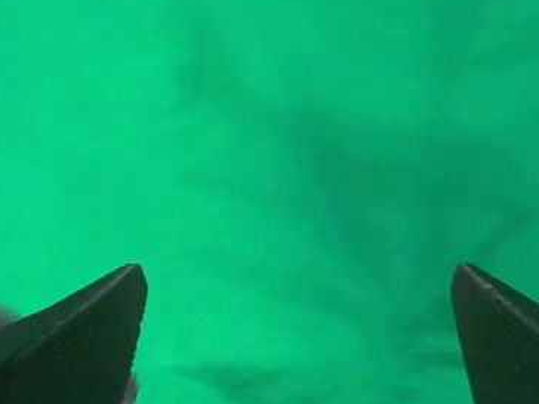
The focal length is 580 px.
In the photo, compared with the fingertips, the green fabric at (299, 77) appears higher.
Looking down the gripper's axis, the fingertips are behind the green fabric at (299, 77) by 10.2 centimeters.
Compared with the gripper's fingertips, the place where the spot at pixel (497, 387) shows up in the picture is lower.
